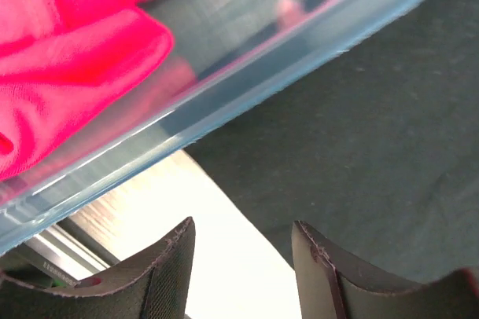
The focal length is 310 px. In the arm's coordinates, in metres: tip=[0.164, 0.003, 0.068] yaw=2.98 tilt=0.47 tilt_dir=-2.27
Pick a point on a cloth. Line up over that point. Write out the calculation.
Cloth: pixel (74, 54)
Where the gripper would land: (223, 178)
Gap right in the picture ≈ -0.062 m
Gap up in the picture ≈ 0.077 m
Picture right, in the arm's axes = (cos(yaw), sin(yaw)) = (cos(2.98), sin(2.98)) = (-0.987, 0.161)
Picture up, in the arm's axes = (-sin(yaw), cos(yaw)) = (-0.161, -0.987)
Move = gap right · picture right + gap up · picture up = -0.062 · (-0.987, 0.161) + 0.077 · (-0.161, -0.987) = (0.049, -0.086) m
New position = tip + move = (0.164, 0.003) + (0.049, -0.086) = (0.213, -0.083) m
Distance to move = √(0.049² + (-0.086)²) = 0.099 m
Lined up already (within 0.02 m)? 0.099 ≥ 0.02, so no
